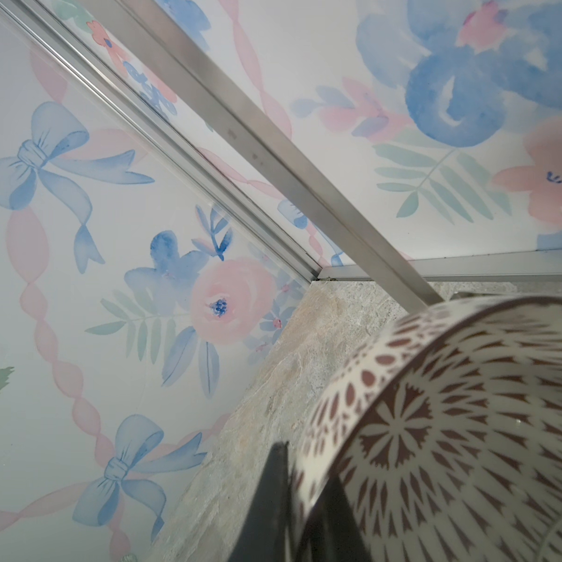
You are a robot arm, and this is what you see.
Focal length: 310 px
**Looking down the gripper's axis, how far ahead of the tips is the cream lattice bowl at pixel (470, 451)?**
about 0.015 metres

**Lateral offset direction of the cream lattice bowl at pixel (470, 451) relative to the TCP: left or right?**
right

